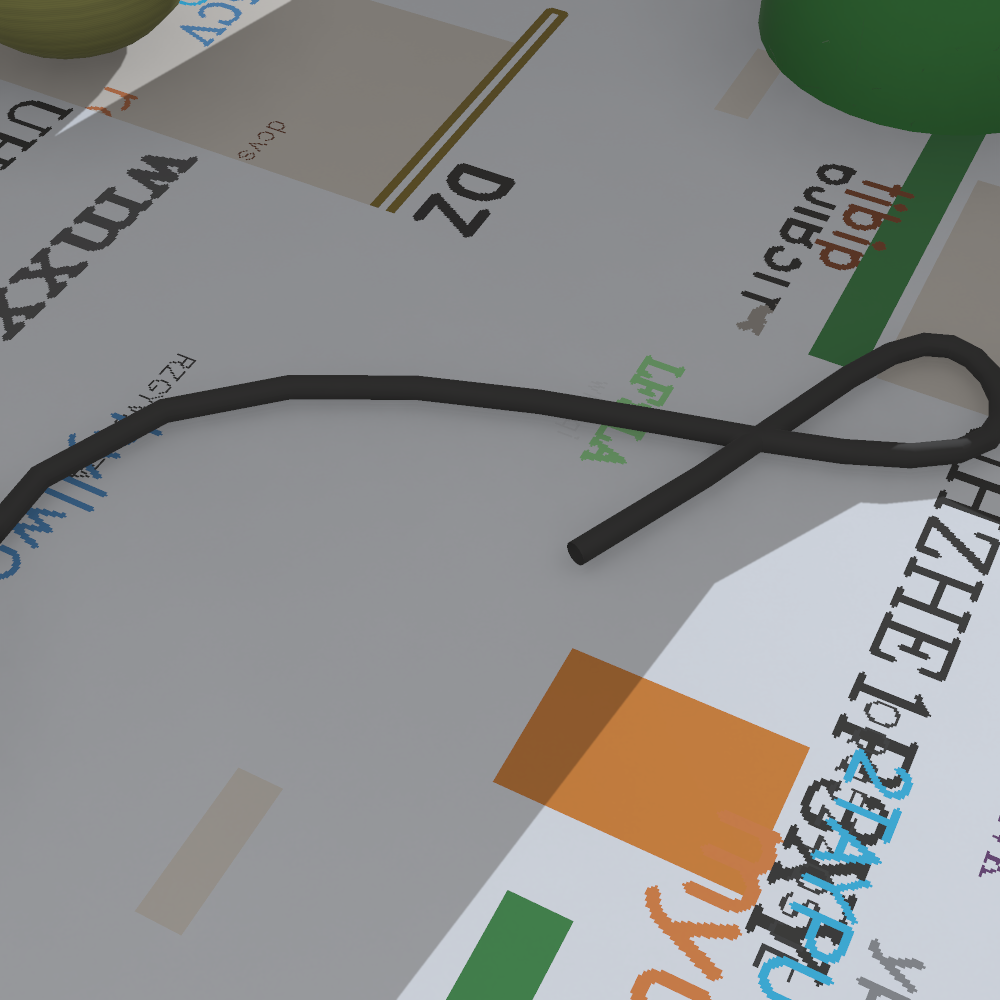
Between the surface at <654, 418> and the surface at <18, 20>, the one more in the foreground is the surface at <654, 418>.
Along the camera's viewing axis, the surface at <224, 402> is 0.32 meters out.
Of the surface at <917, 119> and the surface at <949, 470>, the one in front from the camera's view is the surface at <949, 470>.
